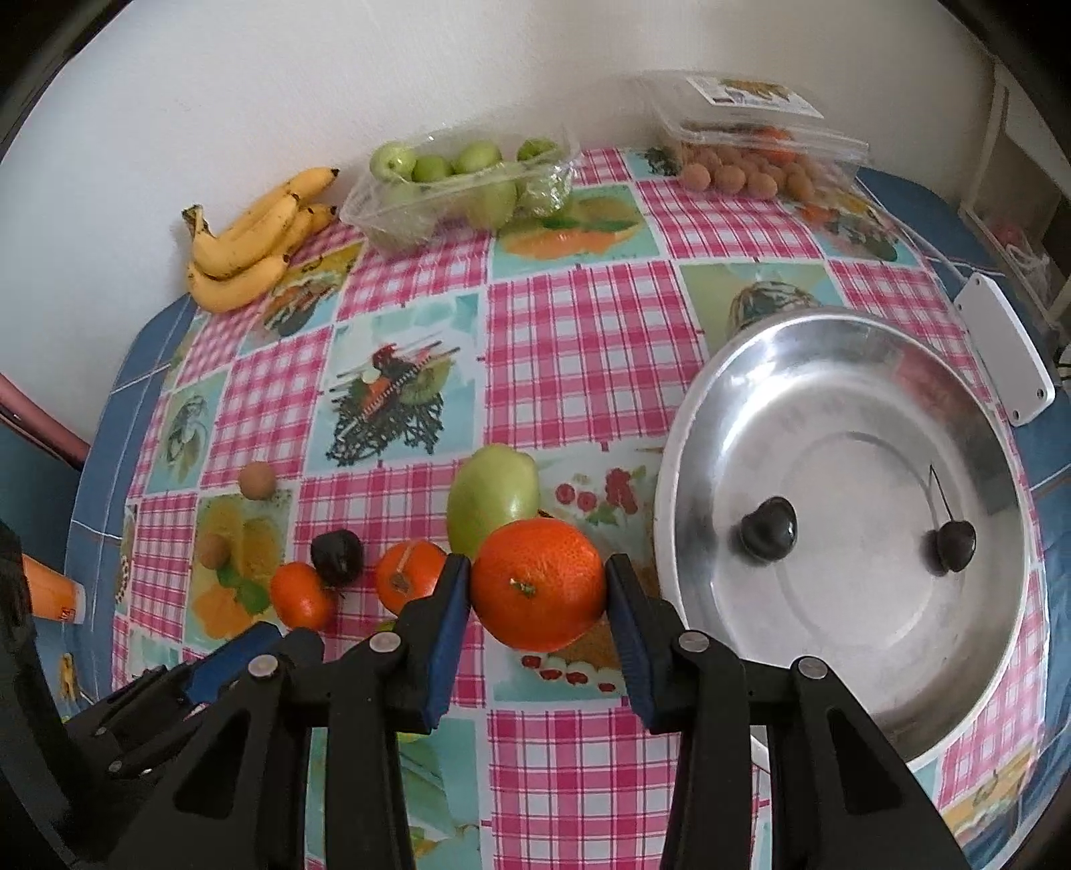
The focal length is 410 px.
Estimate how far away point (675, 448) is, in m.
0.158
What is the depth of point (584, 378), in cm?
21.7
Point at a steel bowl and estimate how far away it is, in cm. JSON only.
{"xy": [827, 409], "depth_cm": 17.9}
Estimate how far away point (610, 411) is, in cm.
20.7
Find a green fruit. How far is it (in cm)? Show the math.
Position in the image: (496, 484)
Opposite edges: (447, 523), (535, 463)
Size in pixels = √((535 − 447)² + (523 − 463)²) = 107 px
Actual size ≈ 4.5 cm
Depth = focal length × actual size ÷ size in pixels = 410 × 4.5 ÷ 107 = 17.2 cm
